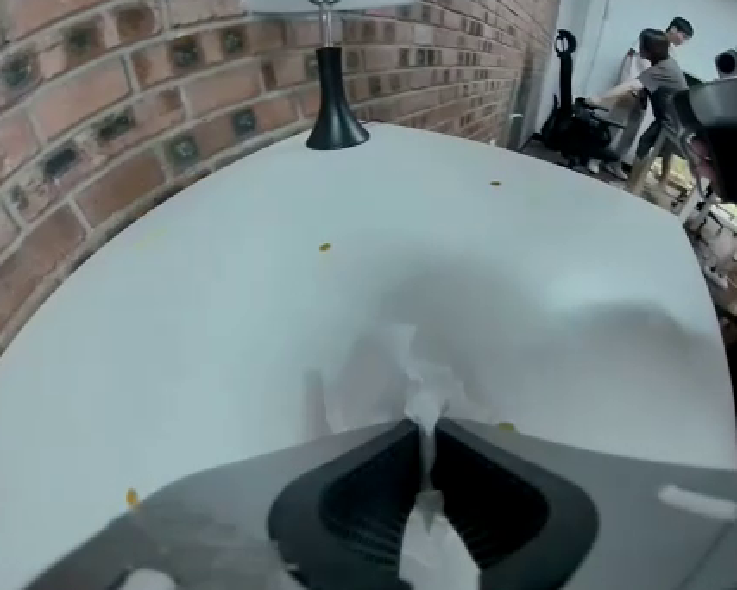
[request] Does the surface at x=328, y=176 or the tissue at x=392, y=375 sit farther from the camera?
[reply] The surface at x=328, y=176.
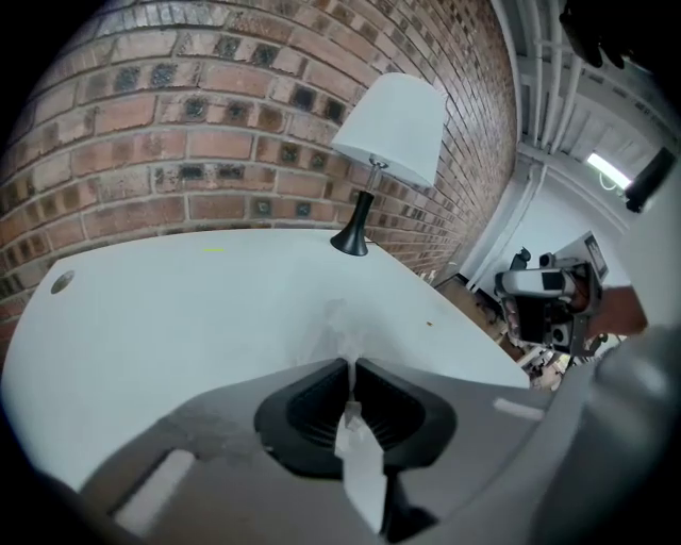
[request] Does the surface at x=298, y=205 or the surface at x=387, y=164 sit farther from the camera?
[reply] The surface at x=298, y=205.
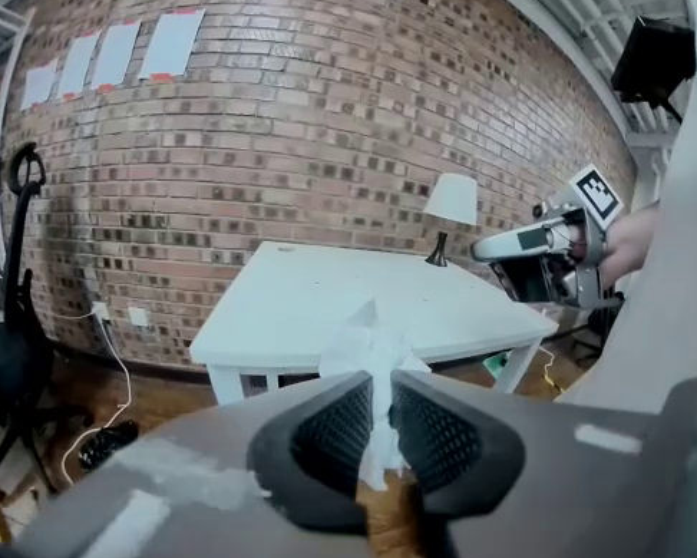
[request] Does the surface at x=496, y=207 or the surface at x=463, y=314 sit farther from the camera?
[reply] The surface at x=496, y=207.
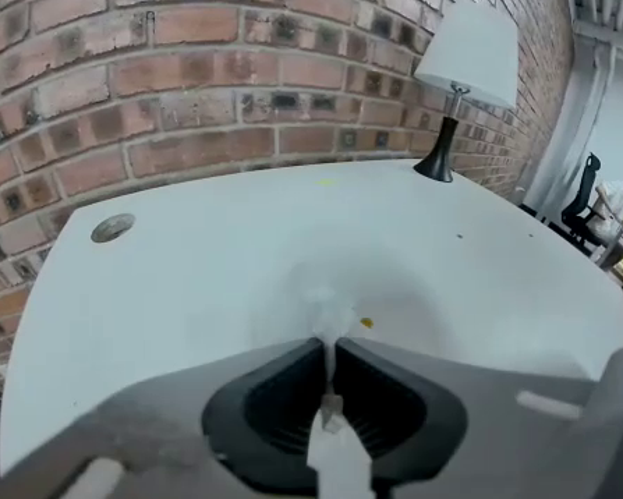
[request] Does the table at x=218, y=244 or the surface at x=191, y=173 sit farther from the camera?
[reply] The surface at x=191, y=173.
